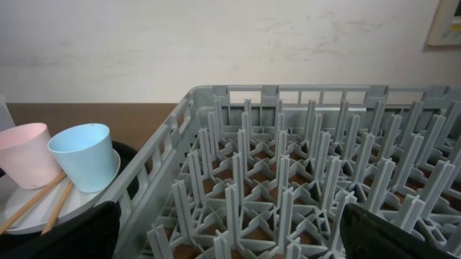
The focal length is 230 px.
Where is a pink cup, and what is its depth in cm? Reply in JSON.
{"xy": [29, 165], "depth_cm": 33.2}
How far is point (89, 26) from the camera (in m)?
0.58
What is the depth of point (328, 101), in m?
0.59
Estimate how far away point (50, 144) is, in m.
0.31
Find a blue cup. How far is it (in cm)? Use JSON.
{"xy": [83, 135], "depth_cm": 35.1}
